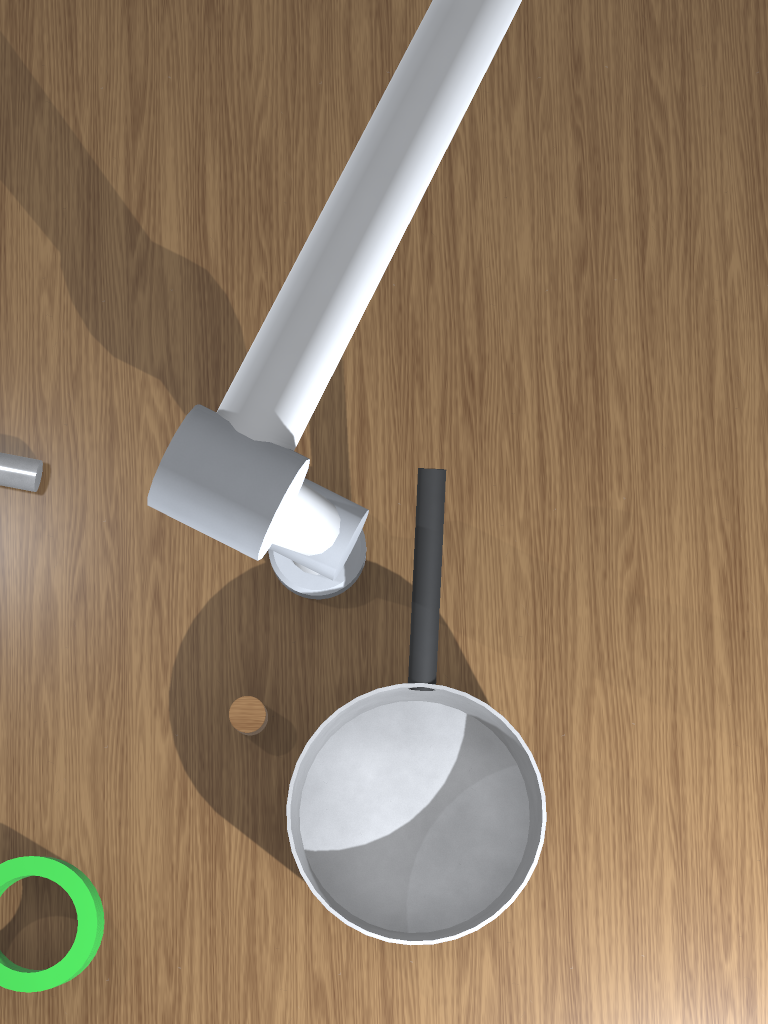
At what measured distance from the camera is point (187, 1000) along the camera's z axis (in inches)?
73.41

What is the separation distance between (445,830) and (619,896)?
0.151 metres

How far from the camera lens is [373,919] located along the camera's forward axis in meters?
1.870

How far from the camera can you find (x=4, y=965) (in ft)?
5.984

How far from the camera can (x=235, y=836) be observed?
1884mm

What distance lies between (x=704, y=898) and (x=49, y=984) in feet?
1.740

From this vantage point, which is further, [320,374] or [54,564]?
[54,564]

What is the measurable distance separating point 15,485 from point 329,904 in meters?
0.438

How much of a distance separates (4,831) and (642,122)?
80.2 centimetres

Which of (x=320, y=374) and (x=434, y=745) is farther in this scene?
(x=434, y=745)

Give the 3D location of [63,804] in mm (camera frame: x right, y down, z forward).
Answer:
(-262, 239, 1888)

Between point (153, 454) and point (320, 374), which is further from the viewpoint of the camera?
point (153, 454)

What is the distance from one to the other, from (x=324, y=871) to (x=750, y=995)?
35.8 cm

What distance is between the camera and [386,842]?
6.167 ft

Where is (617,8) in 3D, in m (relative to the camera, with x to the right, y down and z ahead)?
(0.201, -0.434, 1.991)

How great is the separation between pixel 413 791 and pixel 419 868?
62mm

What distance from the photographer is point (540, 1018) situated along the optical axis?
1862 millimetres

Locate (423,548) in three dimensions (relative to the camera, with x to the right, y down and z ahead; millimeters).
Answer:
(31, 28, 1786)

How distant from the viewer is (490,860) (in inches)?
73.91

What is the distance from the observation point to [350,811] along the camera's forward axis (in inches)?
74.15

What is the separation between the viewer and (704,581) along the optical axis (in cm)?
191.6
